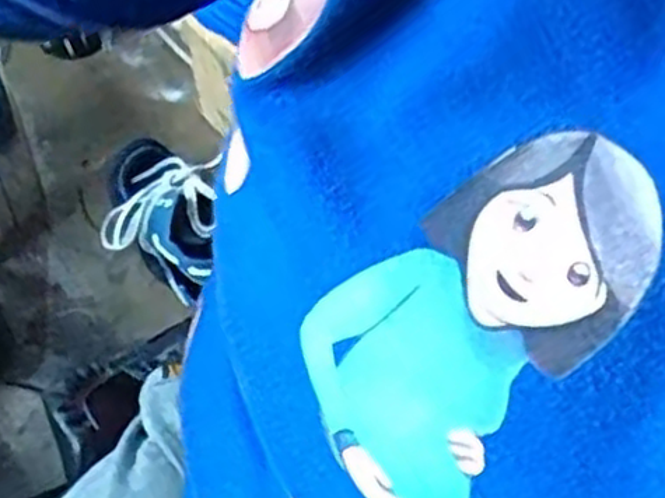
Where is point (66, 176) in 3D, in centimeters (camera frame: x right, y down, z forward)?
(-30.9, -8.4, 105.0)

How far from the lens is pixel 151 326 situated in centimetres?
94.2

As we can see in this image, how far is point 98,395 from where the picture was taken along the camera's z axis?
0.643 metres

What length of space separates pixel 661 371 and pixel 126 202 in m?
0.812

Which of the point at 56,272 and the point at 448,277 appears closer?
the point at 448,277

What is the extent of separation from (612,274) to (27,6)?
0.187 m

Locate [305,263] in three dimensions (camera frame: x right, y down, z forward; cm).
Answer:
(-0.6, 0.3, 20.1)

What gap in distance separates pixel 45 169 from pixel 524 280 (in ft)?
3.126

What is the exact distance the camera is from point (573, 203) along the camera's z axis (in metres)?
0.185

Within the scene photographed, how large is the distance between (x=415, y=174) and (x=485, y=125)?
18mm

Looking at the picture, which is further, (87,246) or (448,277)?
(87,246)

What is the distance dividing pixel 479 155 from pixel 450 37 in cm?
2.5

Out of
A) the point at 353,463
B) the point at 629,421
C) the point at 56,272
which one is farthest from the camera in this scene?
the point at 56,272

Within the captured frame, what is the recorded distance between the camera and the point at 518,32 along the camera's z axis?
0.180 m

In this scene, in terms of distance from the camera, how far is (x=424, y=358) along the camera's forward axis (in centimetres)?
18.7

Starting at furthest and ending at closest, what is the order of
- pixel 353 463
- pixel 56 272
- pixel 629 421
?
pixel 56 272 → pixel 353 463 → pixel 629 421

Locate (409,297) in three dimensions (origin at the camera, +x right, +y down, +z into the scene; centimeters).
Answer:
(1.6, 1.0, 18.9)

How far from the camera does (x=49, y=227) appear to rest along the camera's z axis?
100.5 cm

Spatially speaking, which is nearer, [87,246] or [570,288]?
[570,288]

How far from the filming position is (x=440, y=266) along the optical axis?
0.188m

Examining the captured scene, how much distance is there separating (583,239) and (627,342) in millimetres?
22

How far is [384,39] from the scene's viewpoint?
7.78 inches

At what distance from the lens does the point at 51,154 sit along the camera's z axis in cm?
106.5
